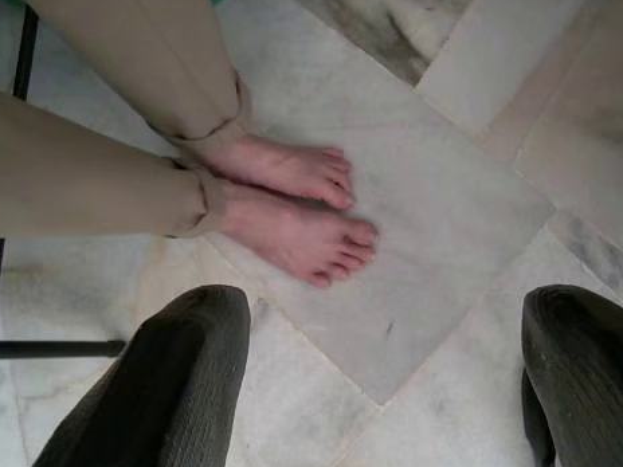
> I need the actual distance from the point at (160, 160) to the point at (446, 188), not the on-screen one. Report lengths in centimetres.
33.2 cm
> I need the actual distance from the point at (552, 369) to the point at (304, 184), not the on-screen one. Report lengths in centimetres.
57.5 cm
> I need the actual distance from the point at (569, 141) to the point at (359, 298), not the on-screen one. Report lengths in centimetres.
31.3 cm
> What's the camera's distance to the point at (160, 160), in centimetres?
54.2 cm
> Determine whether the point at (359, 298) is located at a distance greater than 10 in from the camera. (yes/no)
yes
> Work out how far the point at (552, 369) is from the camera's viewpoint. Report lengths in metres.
0.085 m
